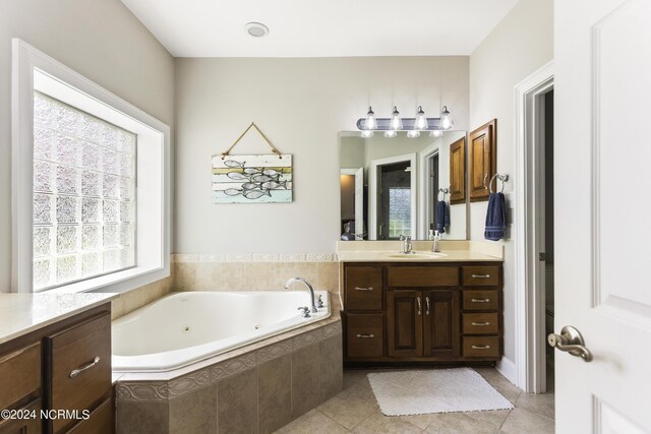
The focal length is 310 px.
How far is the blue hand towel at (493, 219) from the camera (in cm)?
218.0
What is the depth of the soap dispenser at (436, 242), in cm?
275.5
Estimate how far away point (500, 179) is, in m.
2.256
